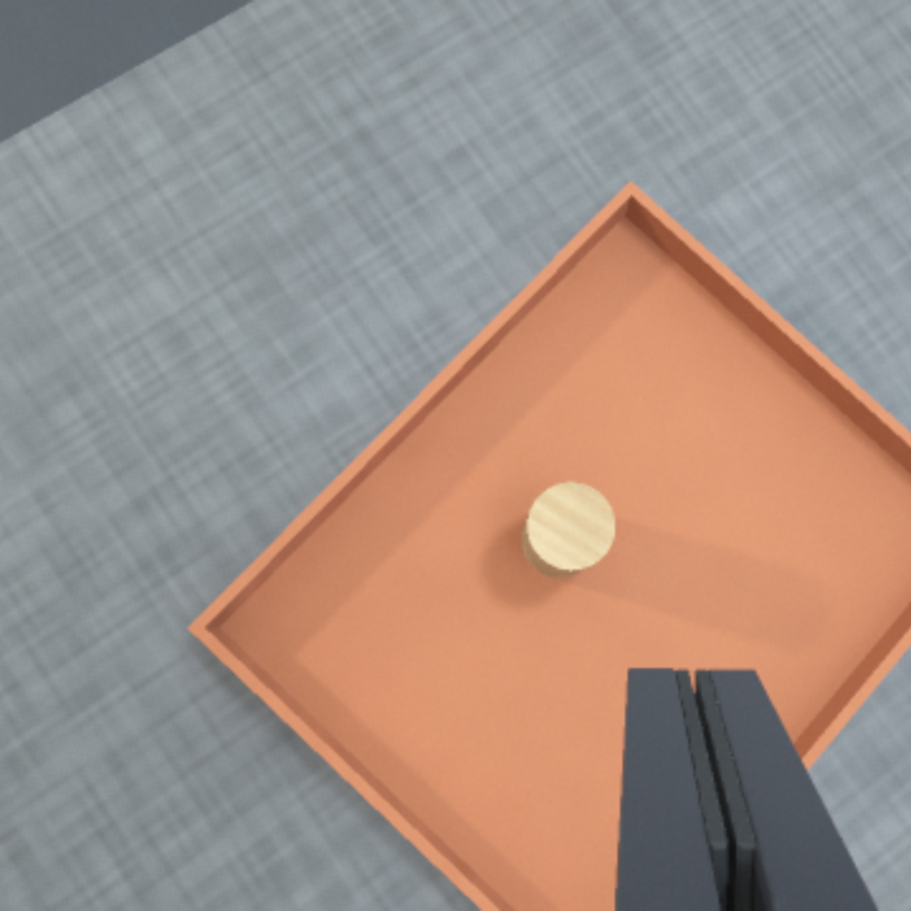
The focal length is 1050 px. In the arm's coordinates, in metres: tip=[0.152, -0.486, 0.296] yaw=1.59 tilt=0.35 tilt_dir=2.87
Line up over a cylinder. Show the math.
Cylinder: pixel (568, 530)
Where the gripper would land: (548, 673)
Gap right in the picture ~ 0.003 m
Gap up in the picture ~ 0.046 m
Picture right, in the arm's axes = (cos(yaw), sin(yaw)) = (cos(1.59), sin(1.59)) = (-0.019, 1.000)
Picture up, in the arm's axes = (-sin(yaw), cos(yaw)) = (-1.000, -0.019)
Move = gap right * picture right + gap up * picture up = 0.003 * (-0.019, 1.000) + 0.046 * (-1.000, -0.019) = (-0.046, 0.002) m
New position = tip + move = (0.152, -0.486) + (-0.046, 0.002) = (0.106, -0.484) m
Length of the move = sqrt((-0.046)**2 + 0.002**2) = 0.046 m
Lined up to begin with (within 0.02 m)? 0.046 >= 0.02, so no
